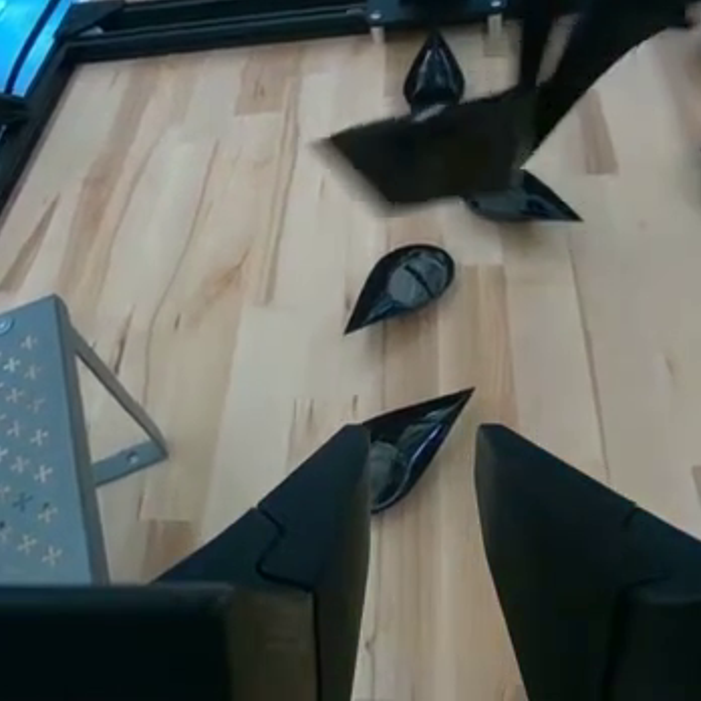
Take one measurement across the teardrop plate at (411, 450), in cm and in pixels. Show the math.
Physical size ≈ 4.0 cm
Edges: (373, 419), (432, 457)
Size in pixels = sqrt((432 - 373)^2 + (457 - 419)^2) = 70 px
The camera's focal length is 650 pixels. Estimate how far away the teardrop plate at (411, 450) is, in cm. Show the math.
Distance = focal length * physical size / size in pixels = 650 * 4.0 / 70 = 37.1 cm
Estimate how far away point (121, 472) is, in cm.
38.2
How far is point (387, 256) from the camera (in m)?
0.438
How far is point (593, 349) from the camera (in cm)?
38.9
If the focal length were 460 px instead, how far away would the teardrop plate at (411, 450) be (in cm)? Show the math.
Distance = focal length * physical size / size in pixels = 460 * 4.0 / 70 = 26.3 cm
